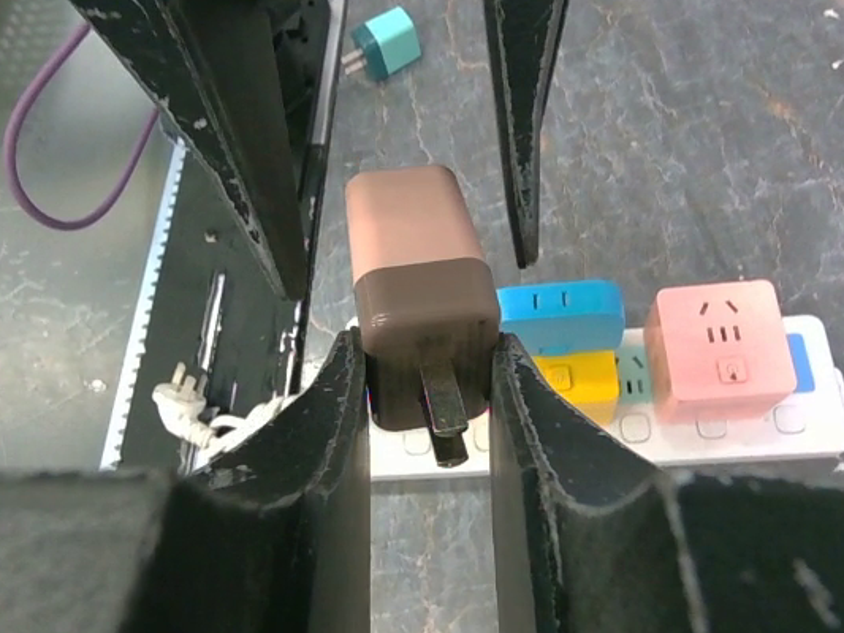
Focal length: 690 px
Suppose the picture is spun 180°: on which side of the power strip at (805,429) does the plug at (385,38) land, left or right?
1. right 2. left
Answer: 1. right
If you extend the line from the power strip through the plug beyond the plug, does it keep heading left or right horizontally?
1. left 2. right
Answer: 1. left
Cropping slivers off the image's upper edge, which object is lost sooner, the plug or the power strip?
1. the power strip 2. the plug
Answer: 2. the plug
